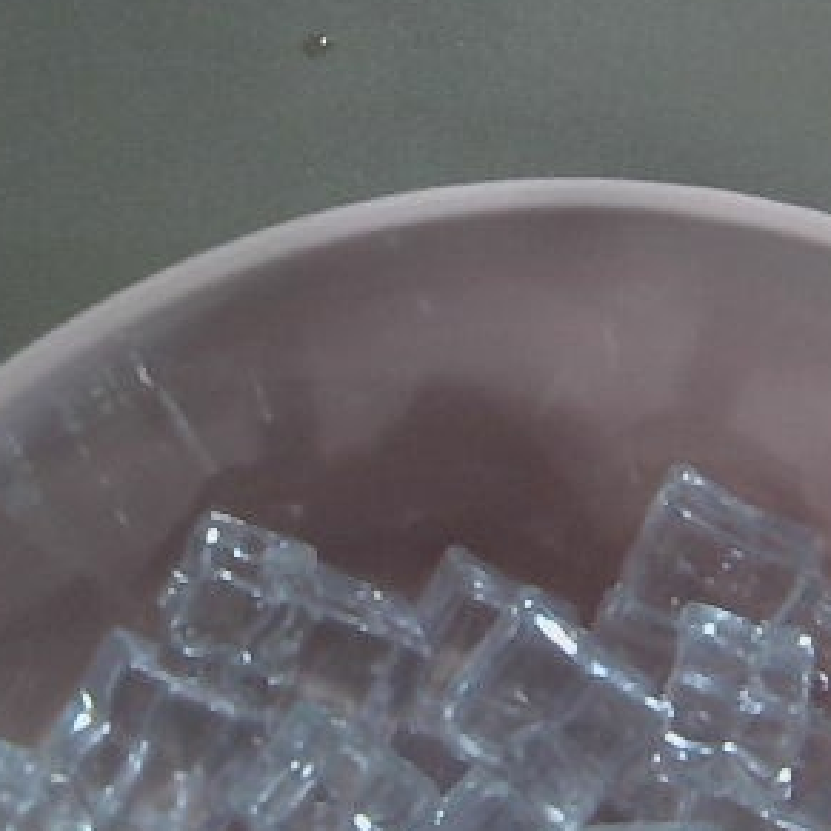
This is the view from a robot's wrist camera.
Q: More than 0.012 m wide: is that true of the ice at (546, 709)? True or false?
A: true
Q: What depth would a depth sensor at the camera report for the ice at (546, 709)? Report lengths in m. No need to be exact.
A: 0.19 m
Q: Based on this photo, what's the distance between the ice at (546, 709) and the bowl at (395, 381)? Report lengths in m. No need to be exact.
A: 0.05 m
